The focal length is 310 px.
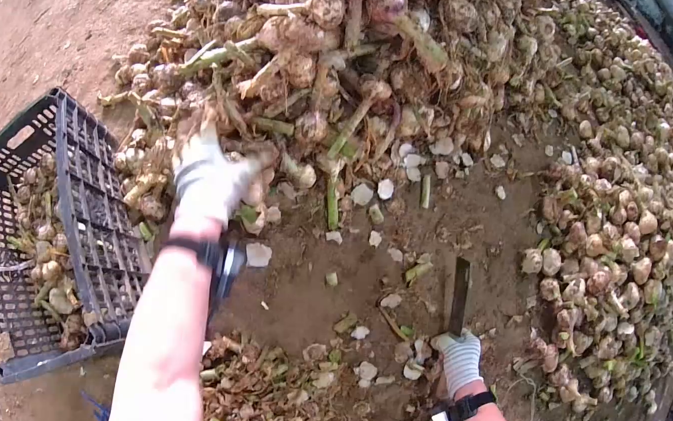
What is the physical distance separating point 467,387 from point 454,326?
115 mm

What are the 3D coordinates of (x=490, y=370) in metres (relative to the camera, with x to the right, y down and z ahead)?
(0.314, 0.298, 0.491)

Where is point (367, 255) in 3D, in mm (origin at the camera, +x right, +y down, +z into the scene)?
(53, 75, 521)

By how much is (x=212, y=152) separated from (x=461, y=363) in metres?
0.466

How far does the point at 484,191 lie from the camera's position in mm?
565

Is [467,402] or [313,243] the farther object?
[313,243]

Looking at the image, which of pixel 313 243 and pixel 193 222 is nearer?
pixel 193 222

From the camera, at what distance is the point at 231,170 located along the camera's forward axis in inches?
13.53

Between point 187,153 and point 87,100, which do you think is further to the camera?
point 87,100

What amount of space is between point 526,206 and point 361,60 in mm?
440

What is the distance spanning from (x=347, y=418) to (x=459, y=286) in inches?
11.66

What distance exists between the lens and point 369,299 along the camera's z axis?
50.4 cm

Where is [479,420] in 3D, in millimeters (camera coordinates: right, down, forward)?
(212, 279, 322)

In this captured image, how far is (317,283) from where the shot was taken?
50.6cm

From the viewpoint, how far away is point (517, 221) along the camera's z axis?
558mm

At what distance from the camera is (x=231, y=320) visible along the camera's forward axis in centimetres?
47.7

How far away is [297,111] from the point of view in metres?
0.432

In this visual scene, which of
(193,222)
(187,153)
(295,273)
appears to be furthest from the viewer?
(295,273)

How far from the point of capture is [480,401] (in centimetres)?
35.2

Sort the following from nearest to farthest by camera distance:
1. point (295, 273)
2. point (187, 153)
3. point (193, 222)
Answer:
1. point (193, 222)
2. point (187, 153)
3. point (295, 273)

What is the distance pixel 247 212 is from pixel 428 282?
1.080ft

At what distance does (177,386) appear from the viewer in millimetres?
218

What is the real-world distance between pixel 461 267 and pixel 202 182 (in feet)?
1.337
